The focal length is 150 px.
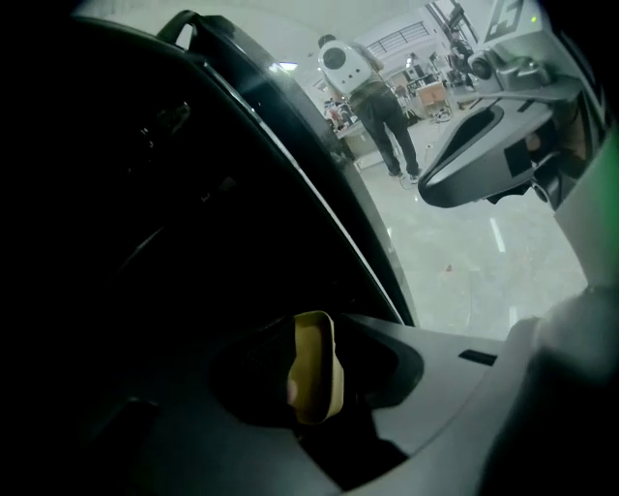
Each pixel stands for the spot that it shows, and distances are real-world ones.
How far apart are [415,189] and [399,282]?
1380 millimetres

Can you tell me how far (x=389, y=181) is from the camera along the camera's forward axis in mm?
1561

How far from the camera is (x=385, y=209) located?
1290 mm

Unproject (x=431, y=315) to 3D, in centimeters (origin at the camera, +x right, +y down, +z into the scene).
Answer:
(56.8, 32.7, 54.2)

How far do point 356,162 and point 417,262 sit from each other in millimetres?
2149

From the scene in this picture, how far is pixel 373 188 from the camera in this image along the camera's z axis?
5.531ft

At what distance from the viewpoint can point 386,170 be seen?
70.61 inches

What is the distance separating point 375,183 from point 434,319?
1.706 meters

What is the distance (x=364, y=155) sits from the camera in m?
2.099

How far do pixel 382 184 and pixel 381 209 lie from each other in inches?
21.18

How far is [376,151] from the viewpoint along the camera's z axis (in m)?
1.878

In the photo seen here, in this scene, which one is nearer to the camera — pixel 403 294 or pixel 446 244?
pixel 403 294

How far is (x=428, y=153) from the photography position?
4.474 ft

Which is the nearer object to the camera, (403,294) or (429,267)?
(403,294)

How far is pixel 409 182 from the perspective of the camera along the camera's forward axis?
130.8 centimetres

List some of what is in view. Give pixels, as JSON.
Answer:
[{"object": "person", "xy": [372, 98]}]

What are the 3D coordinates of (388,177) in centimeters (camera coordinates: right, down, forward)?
(97.2, -87.1, 164.3)
